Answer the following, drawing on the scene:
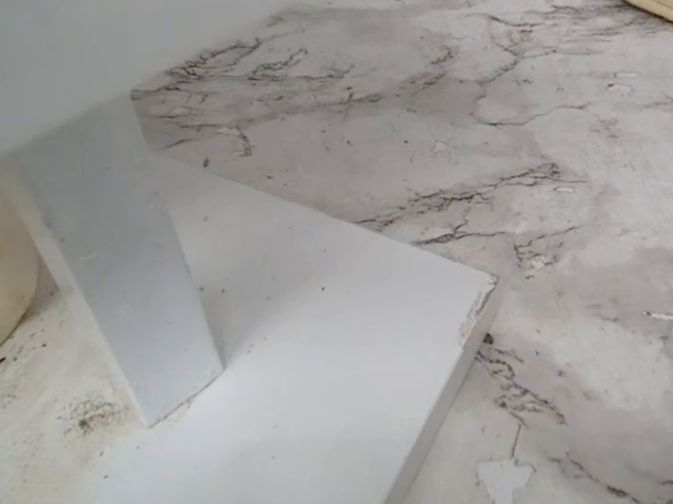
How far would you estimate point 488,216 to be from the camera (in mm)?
267

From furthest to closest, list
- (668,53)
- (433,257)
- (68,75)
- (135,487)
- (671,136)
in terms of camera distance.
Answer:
(668,53) > (671,136) > (433,257) > (135,487) > (68,75)

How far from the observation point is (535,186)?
27.6 cm

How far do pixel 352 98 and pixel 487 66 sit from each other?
72mm

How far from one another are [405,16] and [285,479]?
0.873 ft

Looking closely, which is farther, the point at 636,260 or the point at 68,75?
the point at 636,260

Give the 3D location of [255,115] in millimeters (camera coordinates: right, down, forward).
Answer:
(-34, -60, 326)

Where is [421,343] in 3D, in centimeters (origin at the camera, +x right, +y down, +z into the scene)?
(2.8, 2.5, 21.0)

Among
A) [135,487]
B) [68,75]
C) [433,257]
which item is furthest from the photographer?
[433,257]

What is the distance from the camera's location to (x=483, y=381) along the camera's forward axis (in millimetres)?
217

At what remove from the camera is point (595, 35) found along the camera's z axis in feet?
1.152

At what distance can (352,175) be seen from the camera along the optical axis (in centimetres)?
29.1

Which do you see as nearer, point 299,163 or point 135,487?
point 135,487

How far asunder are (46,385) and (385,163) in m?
0.146

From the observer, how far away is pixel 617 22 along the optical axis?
0.358 metres

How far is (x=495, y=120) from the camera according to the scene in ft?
1.014

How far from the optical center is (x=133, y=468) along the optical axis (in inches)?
7.79

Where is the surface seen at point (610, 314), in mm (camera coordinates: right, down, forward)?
(96, 20, 228)

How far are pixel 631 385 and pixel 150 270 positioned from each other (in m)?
0.145

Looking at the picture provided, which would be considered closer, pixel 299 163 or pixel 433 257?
pixel 433 257

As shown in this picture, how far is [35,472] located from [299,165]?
0.144 m

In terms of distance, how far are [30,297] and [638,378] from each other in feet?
0.617

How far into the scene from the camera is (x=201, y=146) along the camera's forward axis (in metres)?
0.315
